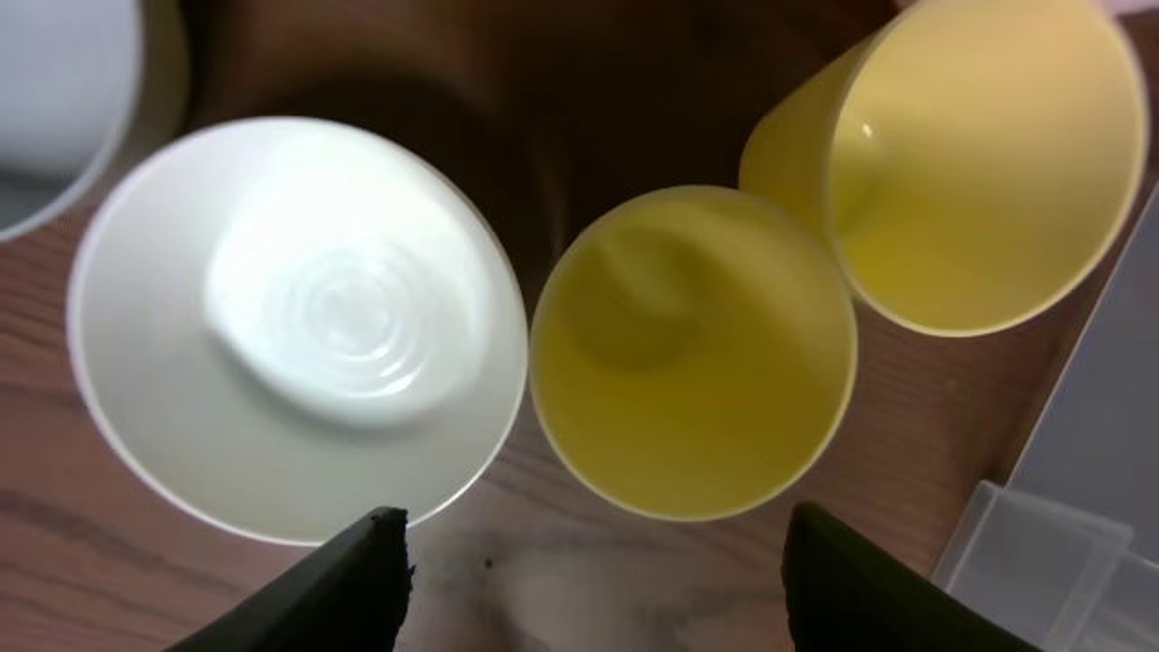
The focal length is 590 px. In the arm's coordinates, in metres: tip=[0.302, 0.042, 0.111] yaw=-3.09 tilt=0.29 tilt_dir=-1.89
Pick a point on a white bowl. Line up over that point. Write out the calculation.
White bowl: pixel (299, 323)
Going straight down, the gripper lands at: (561, 447)
Offset right in the image ≈ -0.085 m
Offset up in the image ≈ 0.014 m
Image right, in the arm's axes = (cos(yaw), sin(yaw)) = (cos(-3.09), sin(-3.09)) = (-0.999, -0.052)
Image up, in the arm's axes = (-sin(yaw), cos(yaw)) = (0.052, -0.999)
Move = offset right * image right + offset up * image up = -0.085 * (-0.999, -0.052) + 0.014 * (0.052, -0.999) = (0.086, -0.010) m
New position = tip + move = (0.302, 0.042) + (0.086, -0.010) = (0.388, 0.032) m
Length of the move = sqrt(0.086^2 + (-0.010)^2) = 0.087 m
Already lined up (within 0.02 m)? 0.087 >= 0.02, so no
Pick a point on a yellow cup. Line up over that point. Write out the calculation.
Yellow cup: pixel (951, 154)
Going straight down, the gripper lands at: (561, 447)
Offset right in the image ≈ 0.122 m
Offset up in the image ≈ 0.071 m
Image right, in the arm's axes = (cos(yaw), sin(yaw)) = (cos(-3.09), sin(-3.09)) = (-0.999, -0.052)
Image up, in the arm's axes = (-sin(yaw), cos(yaw)) = (0.052, -0.999)
Move = offset right * image right + offset up * image up = 0.122 * (-0.999, -0.052) + 0.071 * (0.052, -0.999) = (-0.118, -0.077) m
New position = tip + move = (0.302, 0.042) + (-0.118, -0.077) = (0.184, -0.035) m
Length of the move = sqrt((-0.118)^2 + (-0.077)^2) = 0.141 m
Already lined up (within 0.02 m)? 0.141 >= 0.02, so no
